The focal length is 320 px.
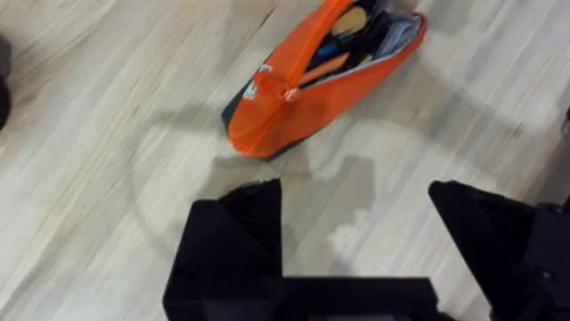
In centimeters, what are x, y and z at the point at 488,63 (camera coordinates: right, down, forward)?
(25.8, -12.5, 40.6)

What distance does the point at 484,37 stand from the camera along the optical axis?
40.4 centimetres

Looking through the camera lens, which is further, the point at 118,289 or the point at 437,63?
the point at 437,63

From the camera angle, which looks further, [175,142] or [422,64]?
[422,64]

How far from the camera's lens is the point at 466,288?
0.41 meters

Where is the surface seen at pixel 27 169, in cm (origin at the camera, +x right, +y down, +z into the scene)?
(-26.8, 0.6, 34.0)

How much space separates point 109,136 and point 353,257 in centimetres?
30.9

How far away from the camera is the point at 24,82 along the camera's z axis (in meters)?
0.34

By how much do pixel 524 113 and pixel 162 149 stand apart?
0.45m

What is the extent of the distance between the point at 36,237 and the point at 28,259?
25 mm

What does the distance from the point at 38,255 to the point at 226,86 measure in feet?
0.88

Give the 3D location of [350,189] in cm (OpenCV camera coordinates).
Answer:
(8.1, 3.1, 38.8)

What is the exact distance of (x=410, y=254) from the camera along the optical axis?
400 millimetres

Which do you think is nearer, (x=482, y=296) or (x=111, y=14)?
(x=111, y=14)

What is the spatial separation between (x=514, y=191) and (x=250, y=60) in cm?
37.1

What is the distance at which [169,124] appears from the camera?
14.08 inches

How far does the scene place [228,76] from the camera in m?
0.36

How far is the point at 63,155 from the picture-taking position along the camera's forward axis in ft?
1.13

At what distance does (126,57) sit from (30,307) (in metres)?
0.28

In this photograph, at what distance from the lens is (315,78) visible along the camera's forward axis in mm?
343

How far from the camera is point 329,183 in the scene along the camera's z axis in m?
0.38
